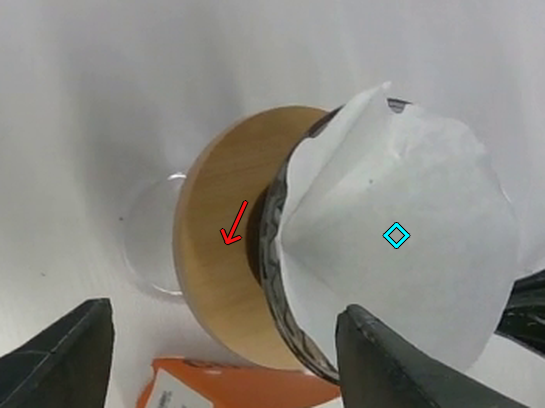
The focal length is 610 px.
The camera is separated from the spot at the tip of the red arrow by 25.7 cm.
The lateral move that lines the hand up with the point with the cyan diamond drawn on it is 5.9 cm right.
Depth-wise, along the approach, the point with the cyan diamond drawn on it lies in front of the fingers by 5.4 cm.
